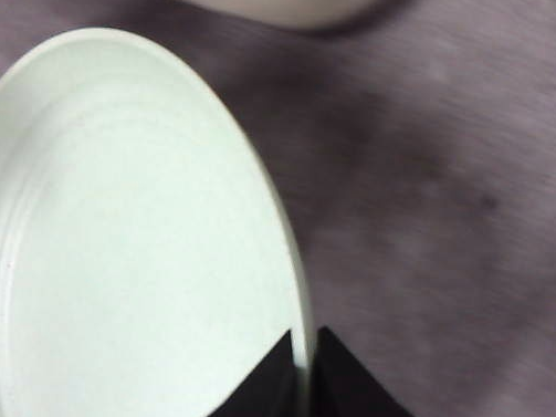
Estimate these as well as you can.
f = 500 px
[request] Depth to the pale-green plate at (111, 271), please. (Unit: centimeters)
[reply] 17.0
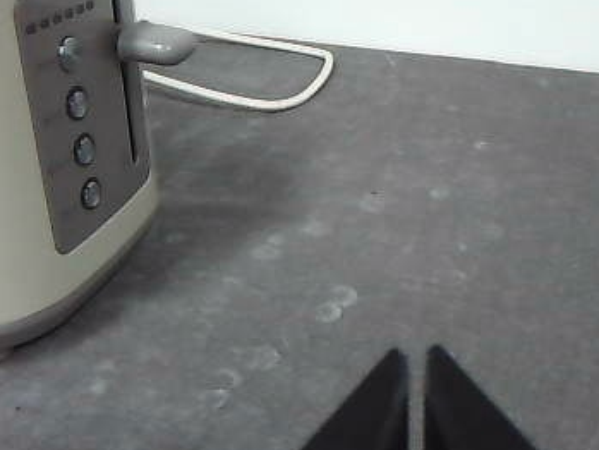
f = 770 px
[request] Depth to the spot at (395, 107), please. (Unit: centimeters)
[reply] 61.4
